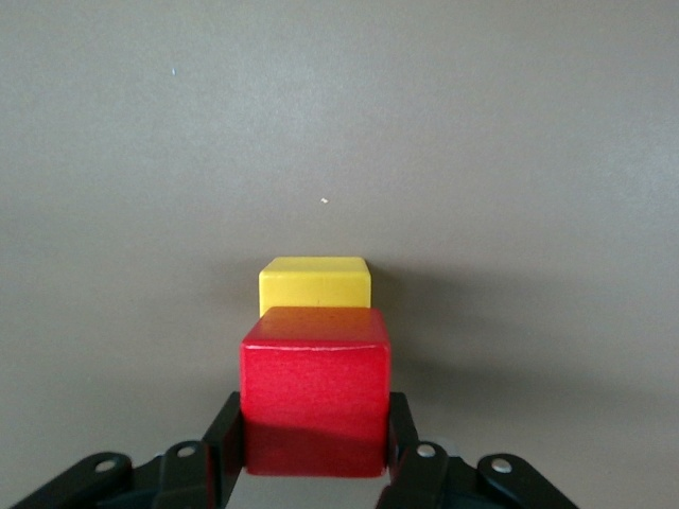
**Distance of the spot at pixel [587, 439] from the lens?**
Roughly 239 mm

**the depth at the spot at pixel [594, 420]?**
Roughly 237 mm

**Between the spot at pixel [315, 282] and the spot at pixel [573, 470], how much farther out is the latter?**
Roughly 63 mm

**Check whether the distance from the camera to the spot at pixel [482, 185] is below 370 mm.**
Yes

**Is the spot at pixel [25, 489] nearer to the camera than the spot at pixel [393, 438], or the other way round?**
The spot at pixel [393, 438]

**how far between the spot at pixel [315, 282] and the spot at pixel [594, 420]**
Roughly 188 mm

